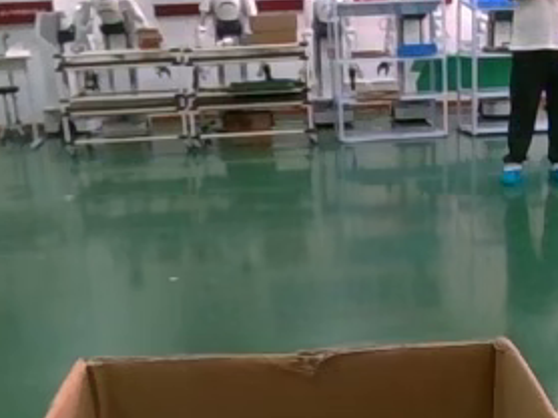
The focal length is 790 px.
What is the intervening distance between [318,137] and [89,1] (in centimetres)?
225.2

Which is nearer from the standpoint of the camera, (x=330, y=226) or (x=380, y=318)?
(x=380, y=318)

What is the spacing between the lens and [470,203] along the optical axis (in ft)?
14.875

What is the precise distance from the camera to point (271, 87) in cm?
658.2

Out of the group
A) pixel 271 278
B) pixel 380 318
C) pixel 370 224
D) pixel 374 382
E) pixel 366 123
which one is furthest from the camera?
pixel 366 123

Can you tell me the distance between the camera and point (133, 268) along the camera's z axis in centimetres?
390.3

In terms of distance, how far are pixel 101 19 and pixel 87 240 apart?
3.067m

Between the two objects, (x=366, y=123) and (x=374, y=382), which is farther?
(x=366, y=123)

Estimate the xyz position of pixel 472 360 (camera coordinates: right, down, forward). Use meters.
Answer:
(0.109, 0.085, 0.433)

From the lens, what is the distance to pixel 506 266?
354.9cm

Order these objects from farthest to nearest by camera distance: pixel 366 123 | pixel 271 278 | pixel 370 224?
pixel 366 123, pixel 370 224, pixel 271 278

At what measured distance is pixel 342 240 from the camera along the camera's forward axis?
408.2cm

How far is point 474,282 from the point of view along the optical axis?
3.390m

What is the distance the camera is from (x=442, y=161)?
5592 mm

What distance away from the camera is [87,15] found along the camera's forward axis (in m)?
6.899

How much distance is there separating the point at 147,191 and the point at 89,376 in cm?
492.5

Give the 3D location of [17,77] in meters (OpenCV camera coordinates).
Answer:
(-2.265, -1.125, 7.105)

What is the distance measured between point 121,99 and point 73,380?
21.326 feet

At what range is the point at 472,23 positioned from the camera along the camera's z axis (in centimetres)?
645.4

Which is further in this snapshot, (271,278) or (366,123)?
(366,123)

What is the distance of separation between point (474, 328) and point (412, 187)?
6.932ft

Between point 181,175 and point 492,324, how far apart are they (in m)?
3.135

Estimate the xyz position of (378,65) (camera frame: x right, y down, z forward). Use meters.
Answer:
(0.863, -1.219, 6.886)
